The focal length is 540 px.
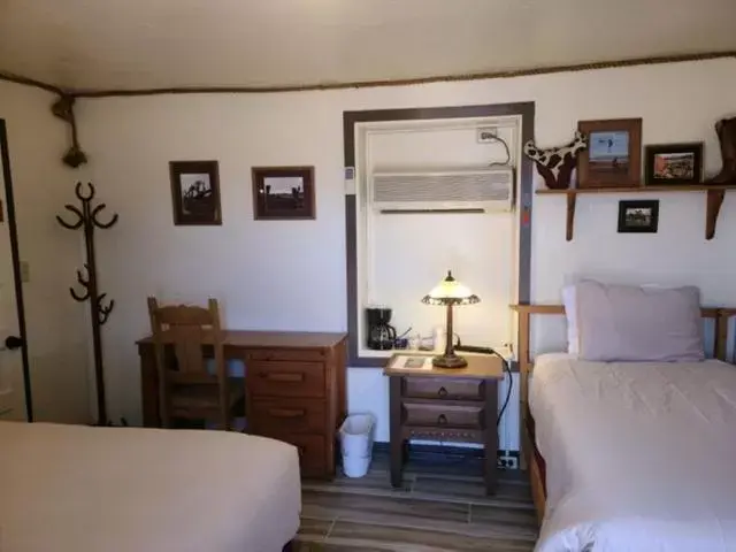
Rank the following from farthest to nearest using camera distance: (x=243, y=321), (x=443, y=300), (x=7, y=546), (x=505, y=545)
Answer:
(x=243, y=321)
(x=443, y=300)
(x=505, y=545)
(x=7, y=546)

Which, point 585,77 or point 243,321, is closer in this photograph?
point 585,77

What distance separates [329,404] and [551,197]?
1631 mm

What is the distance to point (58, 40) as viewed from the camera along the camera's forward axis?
7.95 ft

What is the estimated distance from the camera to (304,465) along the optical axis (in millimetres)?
2938

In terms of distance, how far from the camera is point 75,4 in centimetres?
205

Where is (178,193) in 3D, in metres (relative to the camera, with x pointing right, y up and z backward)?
(-1.16, 0.50, -3.31)

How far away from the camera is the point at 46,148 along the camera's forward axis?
3156mm

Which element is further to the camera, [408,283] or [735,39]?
[408,283]

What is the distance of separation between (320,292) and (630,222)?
5.78 ft

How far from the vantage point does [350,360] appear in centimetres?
323

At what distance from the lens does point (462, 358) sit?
289cm

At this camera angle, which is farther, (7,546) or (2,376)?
(2,376)

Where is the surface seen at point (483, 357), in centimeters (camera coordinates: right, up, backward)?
(64, -45, -298)

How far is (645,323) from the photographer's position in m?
2.60

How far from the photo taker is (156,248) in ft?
11.1

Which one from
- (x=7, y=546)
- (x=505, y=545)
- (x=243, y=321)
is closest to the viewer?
(x=7, y=546)

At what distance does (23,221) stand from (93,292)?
0.60 m

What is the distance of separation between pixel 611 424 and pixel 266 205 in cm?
221

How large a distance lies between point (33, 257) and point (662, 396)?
10.6 ft

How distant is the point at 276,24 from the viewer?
2229mm

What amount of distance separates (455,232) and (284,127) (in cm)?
118

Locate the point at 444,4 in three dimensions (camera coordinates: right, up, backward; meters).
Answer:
(0.29, 1.03, -2.04)
